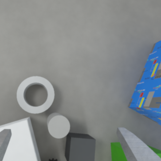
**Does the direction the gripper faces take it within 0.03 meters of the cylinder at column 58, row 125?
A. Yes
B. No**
A

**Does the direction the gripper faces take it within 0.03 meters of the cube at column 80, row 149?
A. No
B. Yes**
A

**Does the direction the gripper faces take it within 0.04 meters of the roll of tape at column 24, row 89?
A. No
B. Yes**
A

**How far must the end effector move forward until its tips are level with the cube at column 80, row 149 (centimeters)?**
2.8 centimeters

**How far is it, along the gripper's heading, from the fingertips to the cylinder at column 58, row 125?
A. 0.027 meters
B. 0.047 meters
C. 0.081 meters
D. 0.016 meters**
A

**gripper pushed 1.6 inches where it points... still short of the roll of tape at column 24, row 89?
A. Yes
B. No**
A

